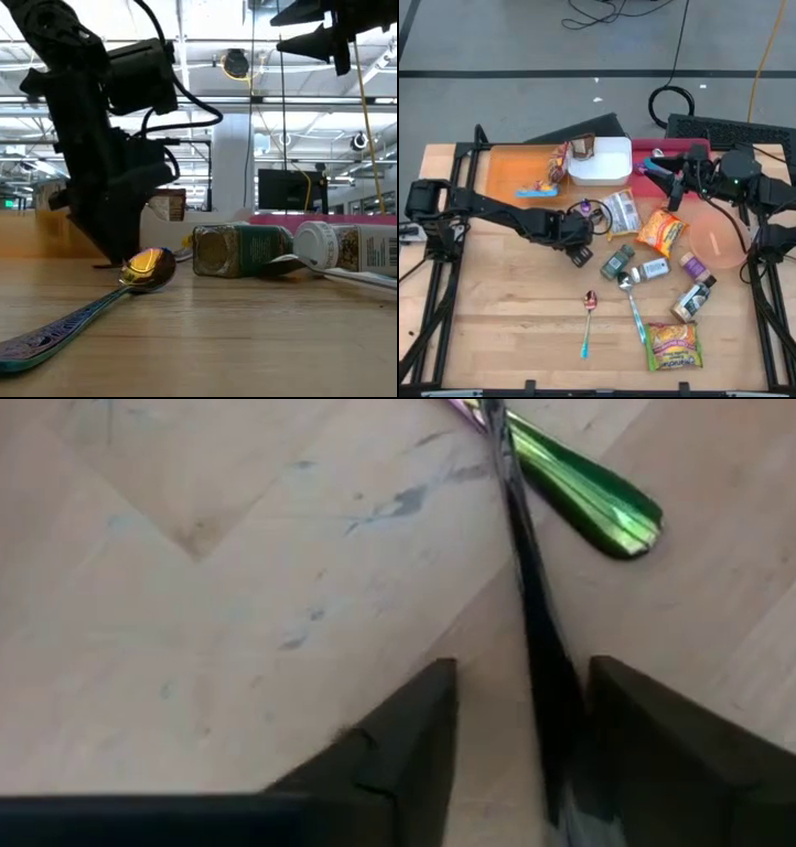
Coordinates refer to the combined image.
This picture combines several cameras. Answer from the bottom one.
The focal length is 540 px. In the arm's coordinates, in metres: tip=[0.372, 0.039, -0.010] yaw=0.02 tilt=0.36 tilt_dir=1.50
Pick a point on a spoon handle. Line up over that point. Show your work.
Spoon handle: at (524, 560)
Spot straight below the gripper: (517, 674)
Offset right in the picture ≈ 0.000 m
Offset up in the picture ≈ 0.023 m
Picture right, in the arm's axes = (cos(yaw), sin(yaw)) = (cos(0.02), sin(0.02)) = (1.000, 0.020)
Picture up, in the arm's axes = (-sin(yaw), cos(yaw)) = (-0.020, 1.000)
Move = offset right · picture right + offset up · picture up = 0.000 · (1.000, 0.020) + 0.023 · (-0.020, 1.000) = (0.000, 0.023) m
Goal = tip + move = (0.372, 0.039) + (0.000, 0.023) = (0.372, 0.062) m
Distance to move = √(0.000² + 0.023²) = 0.023 m
Already lined up (within 0.02 m)? 0.023 ≥ 0.02, so no
